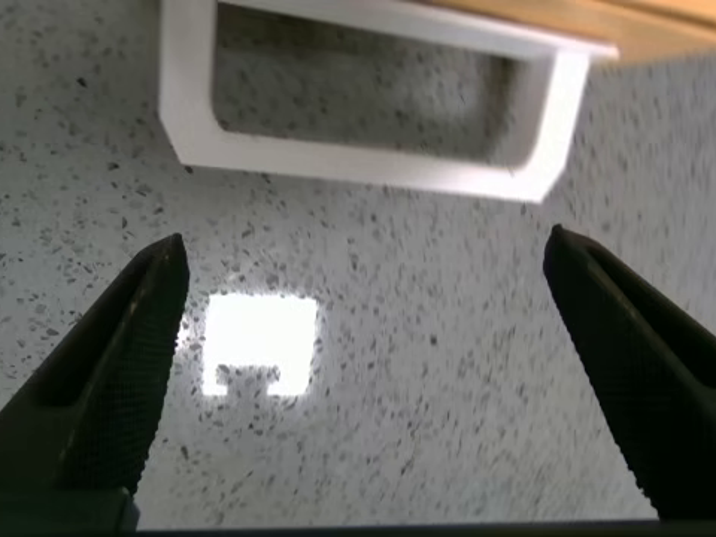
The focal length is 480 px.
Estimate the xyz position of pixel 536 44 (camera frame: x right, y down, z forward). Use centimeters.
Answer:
(6.1, -7.7, 16.7)

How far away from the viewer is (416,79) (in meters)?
0.203

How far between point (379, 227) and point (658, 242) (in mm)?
153

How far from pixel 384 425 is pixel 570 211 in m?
0.140

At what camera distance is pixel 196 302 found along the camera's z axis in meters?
0.202

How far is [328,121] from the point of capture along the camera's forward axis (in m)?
0.197

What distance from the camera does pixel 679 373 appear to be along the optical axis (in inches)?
2.92

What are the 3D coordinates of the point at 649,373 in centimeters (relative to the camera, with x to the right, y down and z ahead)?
(4.7, 1.7, 8.0)

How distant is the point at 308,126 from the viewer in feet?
0.642

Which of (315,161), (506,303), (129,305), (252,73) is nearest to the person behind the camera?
(129,305)

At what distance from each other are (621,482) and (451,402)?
0.453ft

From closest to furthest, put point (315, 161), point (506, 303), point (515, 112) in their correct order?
point (315, 161), point (515, 112), point (506, 303)

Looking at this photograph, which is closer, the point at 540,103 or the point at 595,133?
the point at 540,103

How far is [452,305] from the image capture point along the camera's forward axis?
237mm

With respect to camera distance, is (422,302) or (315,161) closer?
(315,161)

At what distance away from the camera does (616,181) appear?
243mm

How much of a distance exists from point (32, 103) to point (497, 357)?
0.233 meters

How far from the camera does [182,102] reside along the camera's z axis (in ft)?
0.470

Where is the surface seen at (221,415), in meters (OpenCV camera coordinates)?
(-0.063, 0.068, 0.219)

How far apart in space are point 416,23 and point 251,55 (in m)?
0.066

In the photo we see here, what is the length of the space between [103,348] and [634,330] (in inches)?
3.57

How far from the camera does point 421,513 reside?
267 mm

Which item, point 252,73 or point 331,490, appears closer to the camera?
point 252,73
